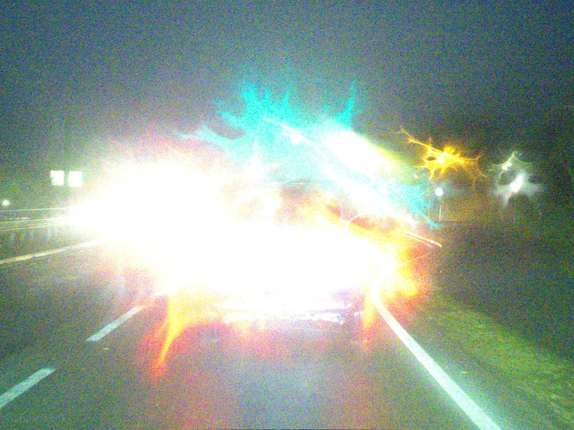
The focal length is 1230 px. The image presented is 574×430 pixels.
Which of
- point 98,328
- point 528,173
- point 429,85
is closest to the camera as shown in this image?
point 98,328

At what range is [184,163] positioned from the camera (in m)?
11.8

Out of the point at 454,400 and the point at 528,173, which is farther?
the point at 528,173

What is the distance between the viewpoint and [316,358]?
462 inches

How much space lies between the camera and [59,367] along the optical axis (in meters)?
10.6

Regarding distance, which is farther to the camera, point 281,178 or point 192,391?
point 281,178

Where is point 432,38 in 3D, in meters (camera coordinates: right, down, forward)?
(9.17, -11.08, 77.66)

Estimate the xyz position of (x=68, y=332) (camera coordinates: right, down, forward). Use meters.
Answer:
(-2.40, 1.29, 13.50)

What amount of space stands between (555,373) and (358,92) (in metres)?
69.3

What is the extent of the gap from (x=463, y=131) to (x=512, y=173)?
984 cm

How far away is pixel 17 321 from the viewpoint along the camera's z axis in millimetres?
14677

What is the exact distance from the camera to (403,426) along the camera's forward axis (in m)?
8.46

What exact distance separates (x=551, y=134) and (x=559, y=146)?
777 mm

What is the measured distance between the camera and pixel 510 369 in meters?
10.1

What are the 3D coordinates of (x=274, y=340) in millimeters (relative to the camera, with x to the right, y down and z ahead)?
(-118, 1205, 11834)

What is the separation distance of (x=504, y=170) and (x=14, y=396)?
61.4 m

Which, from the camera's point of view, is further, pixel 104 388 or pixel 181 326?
pixel 181 326

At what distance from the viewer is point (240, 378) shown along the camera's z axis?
11670 mm

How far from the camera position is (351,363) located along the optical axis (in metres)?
11.7

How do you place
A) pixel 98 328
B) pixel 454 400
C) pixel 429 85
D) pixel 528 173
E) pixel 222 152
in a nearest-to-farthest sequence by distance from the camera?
pixel 454 400 < pixel 222 152 < pixel 98 328 < pixel 528 173 < pixel 429 85

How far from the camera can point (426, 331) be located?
14334mm

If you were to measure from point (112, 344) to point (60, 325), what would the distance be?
81.0 inches

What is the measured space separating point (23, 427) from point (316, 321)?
405 centimetres
